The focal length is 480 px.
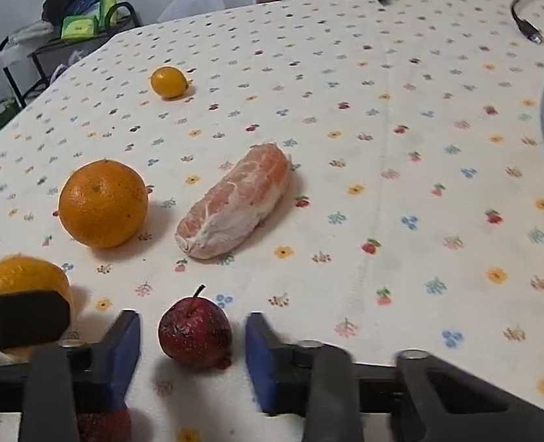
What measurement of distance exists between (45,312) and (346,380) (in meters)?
0.098

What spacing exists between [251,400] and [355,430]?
3.61 inches

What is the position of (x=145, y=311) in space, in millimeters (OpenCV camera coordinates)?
(-51, 37, 193)

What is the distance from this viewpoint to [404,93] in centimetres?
28.0

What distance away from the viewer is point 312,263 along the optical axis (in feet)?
0.640

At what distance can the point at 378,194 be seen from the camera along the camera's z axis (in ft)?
0.716

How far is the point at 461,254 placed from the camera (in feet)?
0.596

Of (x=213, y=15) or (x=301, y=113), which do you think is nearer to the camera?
(x=301, y=113)

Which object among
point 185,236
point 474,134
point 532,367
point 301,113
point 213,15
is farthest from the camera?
point 213,15

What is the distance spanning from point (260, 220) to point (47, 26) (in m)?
1.900

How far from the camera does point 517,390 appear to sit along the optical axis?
13.5cm

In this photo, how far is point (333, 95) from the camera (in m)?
0.295

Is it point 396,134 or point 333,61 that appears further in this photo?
point 333,61

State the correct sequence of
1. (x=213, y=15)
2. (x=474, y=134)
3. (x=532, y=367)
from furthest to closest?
(x=213, y=15) → (x=474, y=134) → (x=532, y=367)

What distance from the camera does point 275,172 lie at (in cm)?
21.9

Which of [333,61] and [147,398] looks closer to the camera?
[147,398]

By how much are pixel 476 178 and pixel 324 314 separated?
0.099 m

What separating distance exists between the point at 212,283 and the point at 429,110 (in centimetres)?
15.6

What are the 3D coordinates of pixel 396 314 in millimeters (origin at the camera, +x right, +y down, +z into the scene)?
(45, 33, 168)

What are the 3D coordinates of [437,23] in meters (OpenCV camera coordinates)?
(0.138, -0.155, 0.354)

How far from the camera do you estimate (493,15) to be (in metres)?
0.349

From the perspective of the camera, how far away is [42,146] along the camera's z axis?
1.105ft

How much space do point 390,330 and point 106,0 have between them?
1831mm
